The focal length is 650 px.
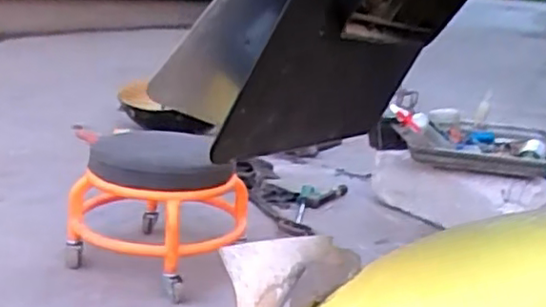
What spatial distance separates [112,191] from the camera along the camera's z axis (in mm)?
1267

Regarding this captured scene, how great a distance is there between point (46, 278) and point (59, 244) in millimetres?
77

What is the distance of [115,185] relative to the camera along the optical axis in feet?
4.104

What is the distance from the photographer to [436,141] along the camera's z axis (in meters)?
1.664

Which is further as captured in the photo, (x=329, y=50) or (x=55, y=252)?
(x=55, y=252)

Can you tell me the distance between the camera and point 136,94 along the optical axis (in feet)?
7.955

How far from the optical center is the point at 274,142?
0.906ft

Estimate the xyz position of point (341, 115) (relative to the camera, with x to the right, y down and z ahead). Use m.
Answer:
(0.034, -0.019, 0.326)

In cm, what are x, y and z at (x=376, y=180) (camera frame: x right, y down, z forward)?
(30.6, 8.0, 190.9)

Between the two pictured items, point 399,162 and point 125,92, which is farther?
point 125,92

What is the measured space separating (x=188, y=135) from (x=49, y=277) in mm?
396

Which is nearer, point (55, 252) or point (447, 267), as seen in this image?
point (447, 267)

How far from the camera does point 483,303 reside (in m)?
0.259

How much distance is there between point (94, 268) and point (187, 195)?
25.6cm

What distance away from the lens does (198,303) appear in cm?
120.5

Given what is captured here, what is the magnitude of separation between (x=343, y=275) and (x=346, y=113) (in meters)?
0.080

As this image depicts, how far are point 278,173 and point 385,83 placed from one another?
1864 millimetres

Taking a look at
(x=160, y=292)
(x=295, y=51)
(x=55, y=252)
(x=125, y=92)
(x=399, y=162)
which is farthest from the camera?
(x=125, y=92)

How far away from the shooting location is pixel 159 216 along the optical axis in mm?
1510

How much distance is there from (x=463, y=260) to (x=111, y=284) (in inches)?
43.72

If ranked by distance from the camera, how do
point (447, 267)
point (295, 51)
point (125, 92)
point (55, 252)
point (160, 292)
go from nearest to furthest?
point (295, 51) → point (447, 267) → point (160, 292) → point (55, 252) → point (125, 92)

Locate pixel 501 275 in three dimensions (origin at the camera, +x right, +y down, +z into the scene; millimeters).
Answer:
(92, 49, 259)

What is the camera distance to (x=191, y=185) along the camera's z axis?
125.0cm
